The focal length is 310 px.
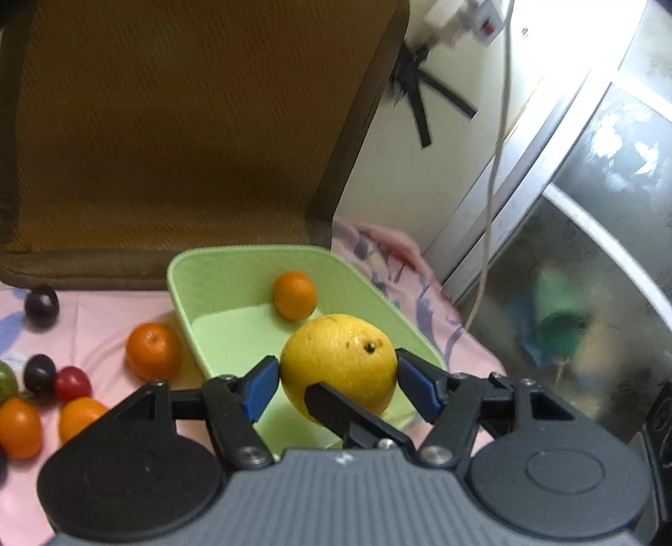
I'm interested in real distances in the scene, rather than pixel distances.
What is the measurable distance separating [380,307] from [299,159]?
0.538 feet

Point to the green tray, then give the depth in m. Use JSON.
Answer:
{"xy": [198, 273], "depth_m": 0.210}

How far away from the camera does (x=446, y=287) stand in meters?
0.575

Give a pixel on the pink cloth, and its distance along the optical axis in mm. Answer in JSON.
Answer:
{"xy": [97, 311], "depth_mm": 176}

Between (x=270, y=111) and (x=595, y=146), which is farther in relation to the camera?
(x=595, y=146)

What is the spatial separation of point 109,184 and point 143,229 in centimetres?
5.5

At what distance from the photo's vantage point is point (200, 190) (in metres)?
0.259

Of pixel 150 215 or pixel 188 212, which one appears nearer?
pixel 150 215

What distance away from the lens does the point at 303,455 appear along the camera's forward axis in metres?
0.062

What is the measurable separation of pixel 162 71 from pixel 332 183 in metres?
0.214

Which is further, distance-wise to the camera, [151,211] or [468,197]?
[468,197]

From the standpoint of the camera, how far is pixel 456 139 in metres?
0.393

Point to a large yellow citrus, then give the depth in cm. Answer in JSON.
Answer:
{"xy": [339, 366], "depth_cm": 12.8}

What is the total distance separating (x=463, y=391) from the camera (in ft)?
0.289

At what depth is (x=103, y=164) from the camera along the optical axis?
19.2cm

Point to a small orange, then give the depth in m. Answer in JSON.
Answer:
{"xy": [294, 295], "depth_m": 0.254}

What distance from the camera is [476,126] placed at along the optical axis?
0.390 meters

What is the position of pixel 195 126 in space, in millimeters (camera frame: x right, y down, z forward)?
(-124, -136, 216)

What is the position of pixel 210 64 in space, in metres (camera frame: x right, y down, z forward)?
(-0.105, -0.177, 0.184)

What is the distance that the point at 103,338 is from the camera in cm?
16.5

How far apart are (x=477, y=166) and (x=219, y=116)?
405 mm
